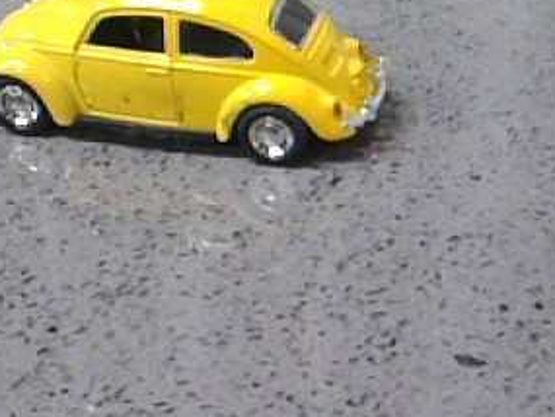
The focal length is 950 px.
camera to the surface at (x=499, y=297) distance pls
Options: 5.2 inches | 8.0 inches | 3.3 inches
8.0 inches
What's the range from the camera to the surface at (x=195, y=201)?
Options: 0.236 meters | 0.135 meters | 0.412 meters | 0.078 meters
0.236 meters
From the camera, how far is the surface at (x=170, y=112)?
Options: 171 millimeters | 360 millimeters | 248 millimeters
248 millimeters
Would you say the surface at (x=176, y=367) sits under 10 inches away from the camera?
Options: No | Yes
Yes
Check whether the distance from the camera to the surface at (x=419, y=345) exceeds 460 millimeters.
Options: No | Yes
No
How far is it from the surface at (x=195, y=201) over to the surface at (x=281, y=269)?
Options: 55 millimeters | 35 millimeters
35 millimeters
